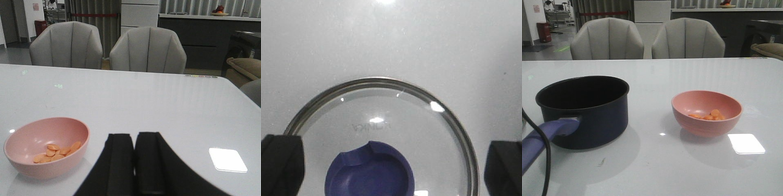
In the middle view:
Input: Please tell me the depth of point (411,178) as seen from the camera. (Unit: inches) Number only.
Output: 8.0
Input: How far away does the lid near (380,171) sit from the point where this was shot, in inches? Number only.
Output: 8.3
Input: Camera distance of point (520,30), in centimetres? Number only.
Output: 27.0
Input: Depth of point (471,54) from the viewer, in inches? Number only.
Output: 10.6
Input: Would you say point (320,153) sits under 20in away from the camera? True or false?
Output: true
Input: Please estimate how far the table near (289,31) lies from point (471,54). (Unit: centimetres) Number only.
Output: 16.9
